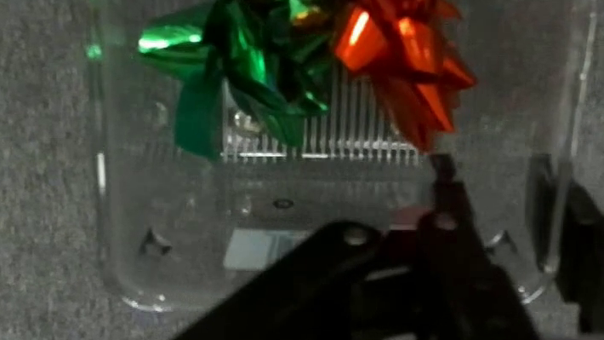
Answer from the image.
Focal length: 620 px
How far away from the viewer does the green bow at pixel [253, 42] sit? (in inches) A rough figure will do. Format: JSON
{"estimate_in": 6}
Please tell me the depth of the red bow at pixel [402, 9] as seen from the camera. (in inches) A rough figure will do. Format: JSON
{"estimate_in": 6}
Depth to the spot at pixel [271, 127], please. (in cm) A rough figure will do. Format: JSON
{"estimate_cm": 17}
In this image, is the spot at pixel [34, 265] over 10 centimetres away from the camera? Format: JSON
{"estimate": true}
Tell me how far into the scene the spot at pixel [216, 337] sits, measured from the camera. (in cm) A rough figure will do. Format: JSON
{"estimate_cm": 10}
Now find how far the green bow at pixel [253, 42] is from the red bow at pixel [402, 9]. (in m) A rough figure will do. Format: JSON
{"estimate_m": 0.04}
